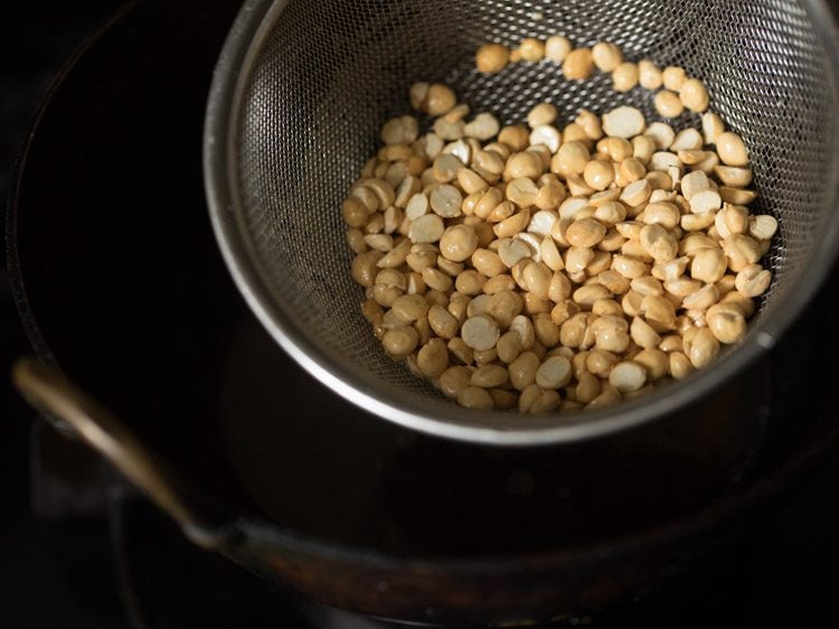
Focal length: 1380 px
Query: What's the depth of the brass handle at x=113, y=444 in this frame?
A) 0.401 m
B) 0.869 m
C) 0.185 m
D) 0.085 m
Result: A) 0.401 m
